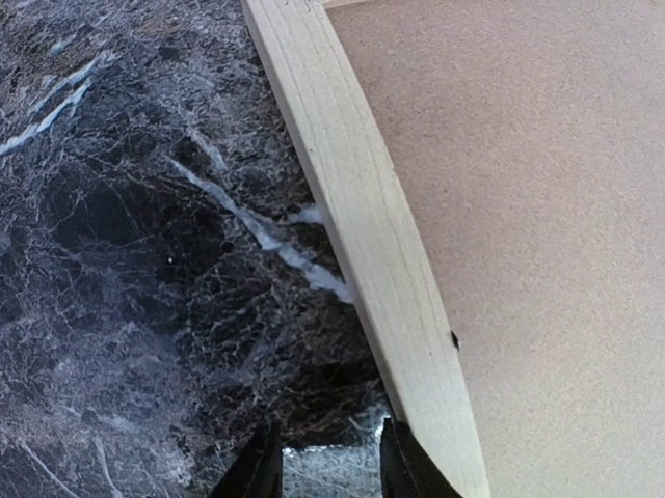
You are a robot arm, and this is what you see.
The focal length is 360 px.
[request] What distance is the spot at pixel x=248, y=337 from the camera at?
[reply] 10.5 cm.
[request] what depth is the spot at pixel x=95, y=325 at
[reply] 10.0 cm.
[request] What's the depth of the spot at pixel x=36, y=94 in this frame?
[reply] 9.4 cm.
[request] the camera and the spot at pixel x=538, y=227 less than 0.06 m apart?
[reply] No.
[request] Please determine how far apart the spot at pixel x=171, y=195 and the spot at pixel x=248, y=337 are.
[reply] 4.9 cm.
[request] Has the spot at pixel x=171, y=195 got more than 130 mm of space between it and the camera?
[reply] No.
